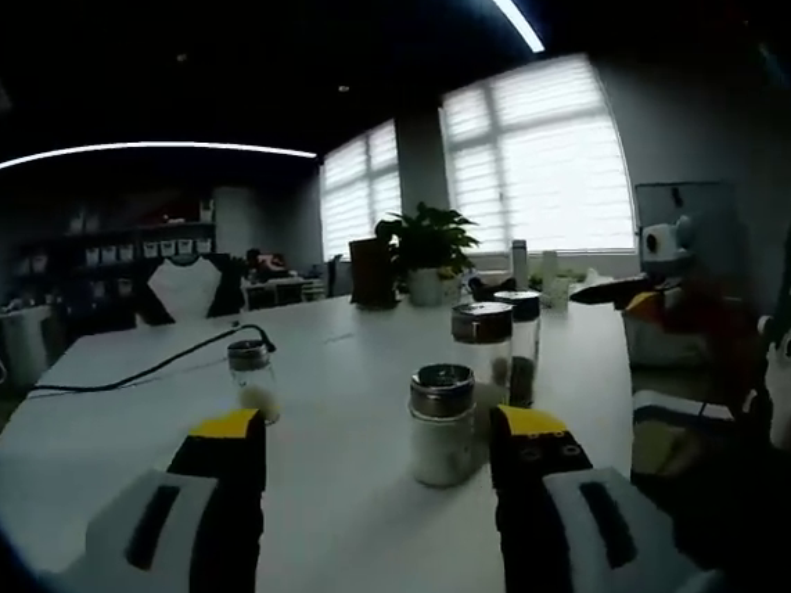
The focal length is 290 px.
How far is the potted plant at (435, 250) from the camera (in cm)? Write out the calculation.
Actual size ~ 29.8 cm
Opposite edges: (393, 270), (467, 235)
Size in pixels = sqrt((467 - 393)**2 + (270 - 235)**2) = 82 px
Depth = focal length * actual size / size in pixels = 290 * 29.8 / 82 = 105.4 cm
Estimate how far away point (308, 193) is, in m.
4.76
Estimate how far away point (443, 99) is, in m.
2.68
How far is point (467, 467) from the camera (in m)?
0.18
